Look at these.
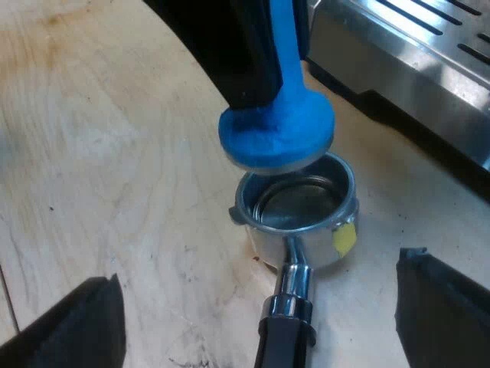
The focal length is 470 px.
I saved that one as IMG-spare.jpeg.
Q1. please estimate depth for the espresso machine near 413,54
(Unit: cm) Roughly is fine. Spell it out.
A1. Twenty-six centimetres

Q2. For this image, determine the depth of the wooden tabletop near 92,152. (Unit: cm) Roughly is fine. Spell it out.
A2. Thirty-two centimetres

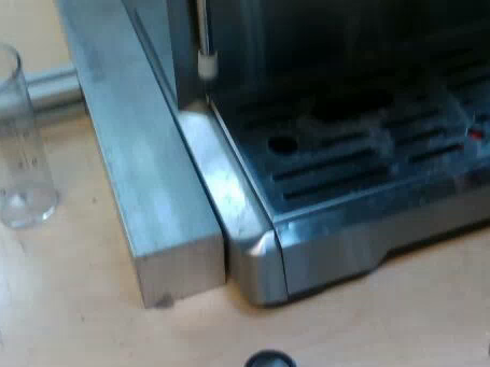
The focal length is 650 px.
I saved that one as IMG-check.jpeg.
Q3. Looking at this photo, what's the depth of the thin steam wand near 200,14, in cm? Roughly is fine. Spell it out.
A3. Thirty-eight centimetres

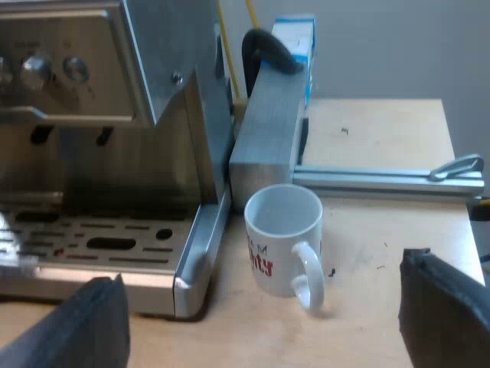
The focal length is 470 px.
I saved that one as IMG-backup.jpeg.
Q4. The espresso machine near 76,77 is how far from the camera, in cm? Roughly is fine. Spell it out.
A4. Thirty-five centimetres

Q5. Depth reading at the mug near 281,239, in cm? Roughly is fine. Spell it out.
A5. Forty-six centimetres

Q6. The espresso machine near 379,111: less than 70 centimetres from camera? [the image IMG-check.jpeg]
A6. Yes

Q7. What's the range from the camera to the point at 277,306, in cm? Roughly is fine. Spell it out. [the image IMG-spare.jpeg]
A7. Twenty-one centimetres

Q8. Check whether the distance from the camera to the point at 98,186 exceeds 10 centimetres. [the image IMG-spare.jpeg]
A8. Yes

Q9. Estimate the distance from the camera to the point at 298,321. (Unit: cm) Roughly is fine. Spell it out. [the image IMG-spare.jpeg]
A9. Twenty centimetres

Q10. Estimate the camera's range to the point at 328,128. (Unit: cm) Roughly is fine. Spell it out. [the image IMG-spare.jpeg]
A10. Nineteen centimetres

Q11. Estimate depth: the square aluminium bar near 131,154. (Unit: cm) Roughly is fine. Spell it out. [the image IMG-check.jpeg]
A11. Forty centimetres

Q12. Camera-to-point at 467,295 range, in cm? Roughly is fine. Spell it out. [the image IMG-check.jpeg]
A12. Thirty-nine centimetres

